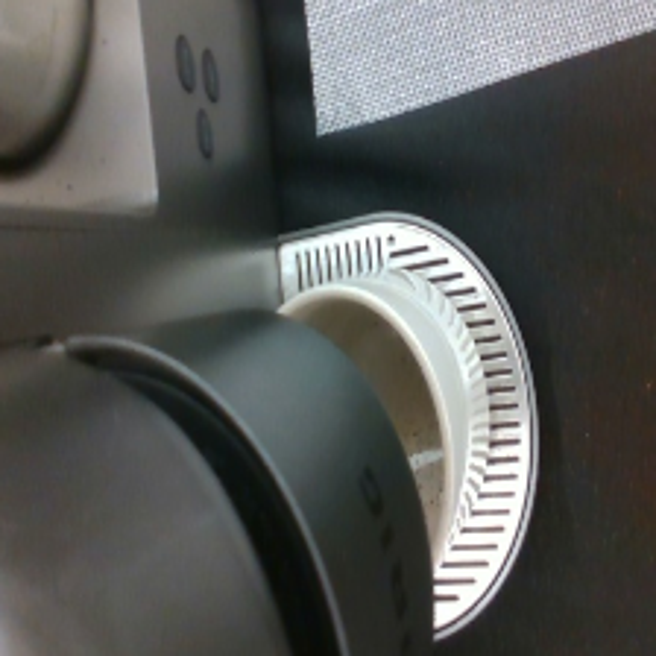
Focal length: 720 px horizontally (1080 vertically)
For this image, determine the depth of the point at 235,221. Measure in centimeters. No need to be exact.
Somewhere near 35 centimeters.

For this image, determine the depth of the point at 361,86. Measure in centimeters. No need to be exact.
Somewhere near 39 centimeters.

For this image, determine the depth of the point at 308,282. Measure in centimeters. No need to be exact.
Somewhere near 39 centimeters.

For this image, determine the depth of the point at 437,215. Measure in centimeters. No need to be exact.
Somewhere near 38 centimeters.

